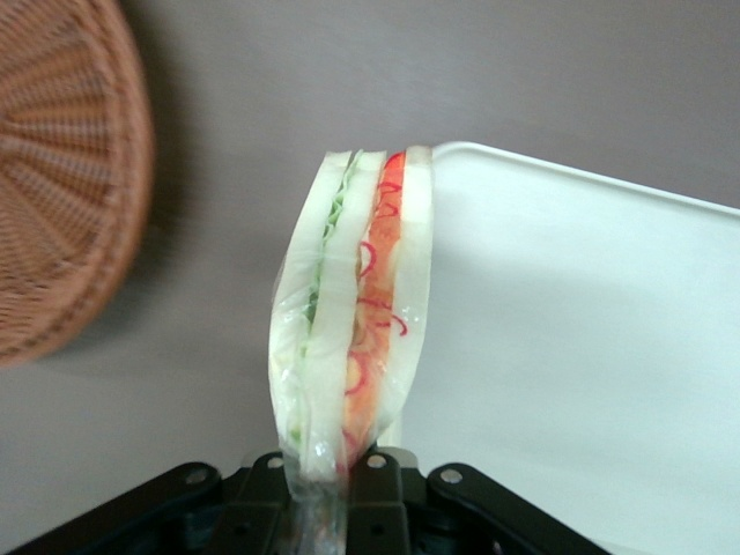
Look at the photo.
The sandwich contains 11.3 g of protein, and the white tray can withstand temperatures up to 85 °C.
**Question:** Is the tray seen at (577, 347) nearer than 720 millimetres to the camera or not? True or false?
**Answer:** true

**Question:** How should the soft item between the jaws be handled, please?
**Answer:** Gently, without squeezing it hard.

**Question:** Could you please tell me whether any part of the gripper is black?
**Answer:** Yes, the gripper has black parts.

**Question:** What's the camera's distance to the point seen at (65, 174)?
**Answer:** 277 millimetres

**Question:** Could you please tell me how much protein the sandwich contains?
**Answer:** 11.3 g of protein.

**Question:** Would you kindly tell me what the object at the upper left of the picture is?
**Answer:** It is a round, brown wicker basket.

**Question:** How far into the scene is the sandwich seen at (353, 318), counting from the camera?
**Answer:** 140 millimetres

